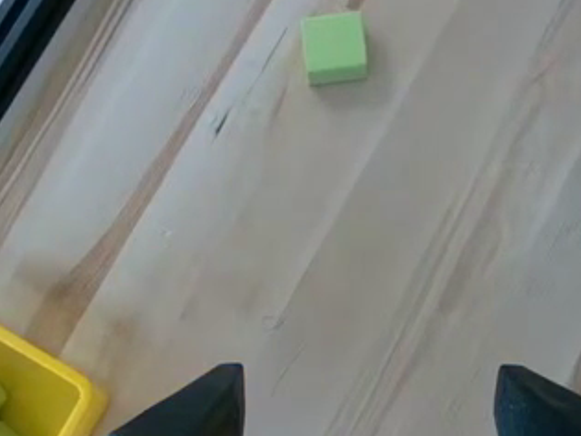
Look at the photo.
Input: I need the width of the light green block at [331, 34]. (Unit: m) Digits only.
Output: 0.030
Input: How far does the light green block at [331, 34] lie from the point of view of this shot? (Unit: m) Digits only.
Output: 0.299
